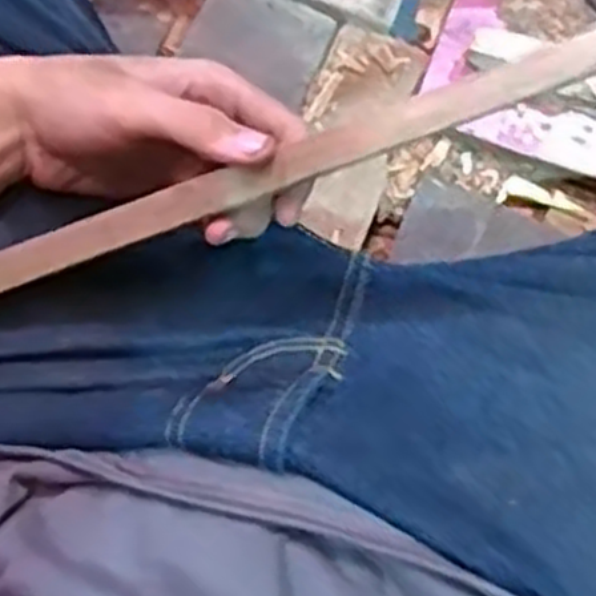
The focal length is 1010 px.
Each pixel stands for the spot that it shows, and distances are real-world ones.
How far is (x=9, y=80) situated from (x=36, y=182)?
47 millimetres

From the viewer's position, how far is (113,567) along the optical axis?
14.23 inches

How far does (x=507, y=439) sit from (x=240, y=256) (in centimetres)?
14.7

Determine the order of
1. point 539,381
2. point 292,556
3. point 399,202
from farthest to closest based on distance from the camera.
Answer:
point 399,202 > point 539,381 > point 292,556

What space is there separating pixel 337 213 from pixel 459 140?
0.104 meters

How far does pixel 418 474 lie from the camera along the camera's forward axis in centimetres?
40.4

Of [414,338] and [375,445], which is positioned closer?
[375,445]

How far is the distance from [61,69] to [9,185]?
0.203 ft

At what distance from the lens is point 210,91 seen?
424 mm

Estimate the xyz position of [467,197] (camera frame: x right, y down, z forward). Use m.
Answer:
(0.111, -0.066, 0.667)

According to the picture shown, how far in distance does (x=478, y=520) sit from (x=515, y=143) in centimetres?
34.3

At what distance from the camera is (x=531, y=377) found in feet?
1.490

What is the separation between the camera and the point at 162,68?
42.1 cm

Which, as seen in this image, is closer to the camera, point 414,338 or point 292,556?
point 292,556

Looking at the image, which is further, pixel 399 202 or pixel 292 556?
pixel 399 202

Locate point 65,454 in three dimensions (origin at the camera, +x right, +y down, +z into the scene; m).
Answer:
(-0.094, 0.063, 0.407)

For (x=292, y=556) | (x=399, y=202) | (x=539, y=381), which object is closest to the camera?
(x=292, y=556)

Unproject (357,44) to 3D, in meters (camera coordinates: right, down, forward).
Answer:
(0.039, -0.166, 0.668)

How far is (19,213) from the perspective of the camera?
45.6cm

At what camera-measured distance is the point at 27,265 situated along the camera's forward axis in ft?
1.387

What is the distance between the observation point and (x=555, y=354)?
459mm

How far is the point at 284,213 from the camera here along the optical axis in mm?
414

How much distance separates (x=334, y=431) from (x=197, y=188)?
0.111 m
